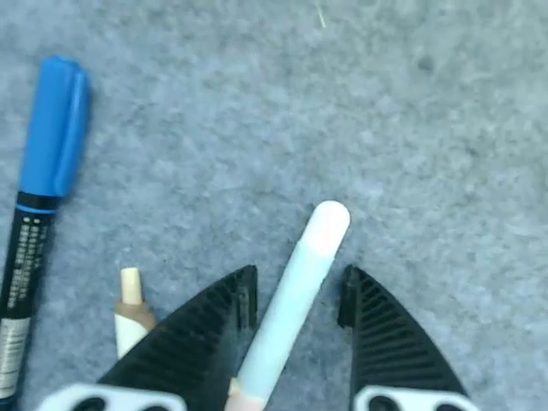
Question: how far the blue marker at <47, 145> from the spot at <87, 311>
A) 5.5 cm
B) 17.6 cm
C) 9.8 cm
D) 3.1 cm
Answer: A

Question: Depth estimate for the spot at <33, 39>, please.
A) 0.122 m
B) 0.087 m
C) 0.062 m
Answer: A

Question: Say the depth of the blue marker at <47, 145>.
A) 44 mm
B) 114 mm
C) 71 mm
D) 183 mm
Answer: B

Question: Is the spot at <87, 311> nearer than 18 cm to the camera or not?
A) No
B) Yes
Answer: B

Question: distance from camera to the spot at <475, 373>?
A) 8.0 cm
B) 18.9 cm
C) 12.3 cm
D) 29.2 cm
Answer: C

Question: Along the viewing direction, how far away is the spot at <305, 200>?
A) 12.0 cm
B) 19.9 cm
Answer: A

